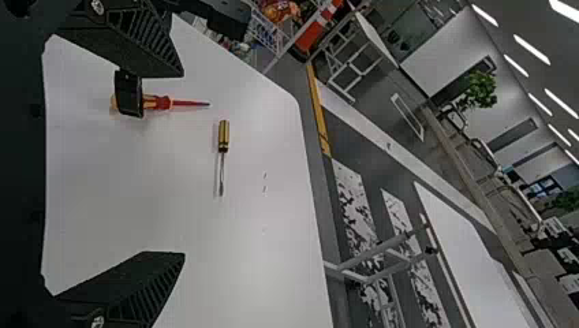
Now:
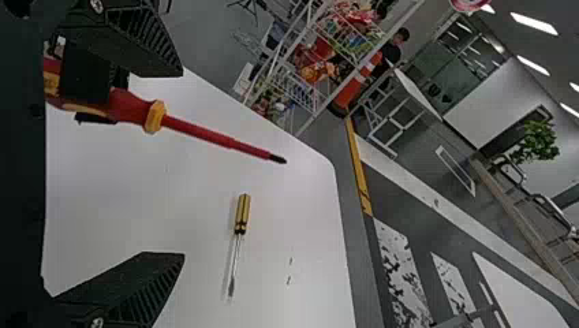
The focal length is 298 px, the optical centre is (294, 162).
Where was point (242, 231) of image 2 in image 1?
[225, 149]
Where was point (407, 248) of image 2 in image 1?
[361, 185]
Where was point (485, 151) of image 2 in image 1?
[436, 99]
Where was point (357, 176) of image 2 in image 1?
[317, 121]
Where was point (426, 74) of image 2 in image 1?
[387, 20]
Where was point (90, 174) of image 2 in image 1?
[91, 96]
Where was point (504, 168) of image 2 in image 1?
[450, 115]
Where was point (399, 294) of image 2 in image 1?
[352, 223]
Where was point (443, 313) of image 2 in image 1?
[387, 236]
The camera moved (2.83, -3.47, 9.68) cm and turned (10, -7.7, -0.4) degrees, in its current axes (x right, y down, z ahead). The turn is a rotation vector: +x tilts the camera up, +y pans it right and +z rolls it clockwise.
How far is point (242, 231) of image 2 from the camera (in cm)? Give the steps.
Match in image 1: (225, 149)
Lens distortion: small
With the camera's turn undone = (225, 149) rotated by (-10, 7.7, 0.4) degrees = (266, 201)
Parallax in y = 201 - 231 = -30 px
Pixels from centre = 201 - 162 = 39 px
Depth = (focal length · move down - pixels from centre · move ahead) / parallax = (298 · (-3.47) - 39 · 9.68) / (-30) = (-1034.06 - 377.52) / (-30) = -1411.58 / (-30) = 47.1 cm
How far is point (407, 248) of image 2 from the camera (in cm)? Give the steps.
Match in image 1: (361, 185)
Lens distortion: small
With the camera's turn undone = (361, 185) rotated by (-10, 7.7, 0.4) degrees = (407, 241)
Parallax in y = 241 - 248 = -7 px, too small to triangulate
Estimated depth ≈ 238.1 cm
